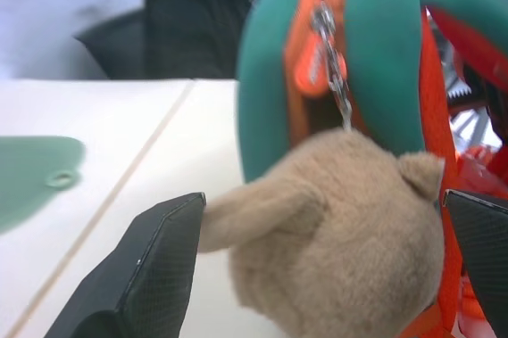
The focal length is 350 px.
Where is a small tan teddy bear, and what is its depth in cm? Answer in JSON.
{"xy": [334, 239], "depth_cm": 10.0}
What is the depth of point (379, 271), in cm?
9.9
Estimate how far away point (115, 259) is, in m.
0.066
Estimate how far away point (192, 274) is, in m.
0.087
